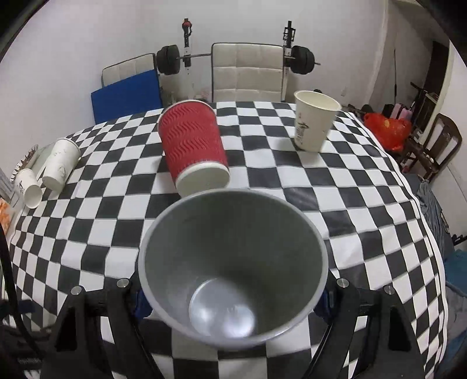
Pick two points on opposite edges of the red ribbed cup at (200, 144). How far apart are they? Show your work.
Physical size ~ 6.7 cm
Endpoints: (164, 154), (221, 139)
Size in the image = sqrt((221 - 164)**2 + (154 - 139)**2) = 59 px
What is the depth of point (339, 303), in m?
0.060
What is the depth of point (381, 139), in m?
1.391
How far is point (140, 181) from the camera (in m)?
0.233
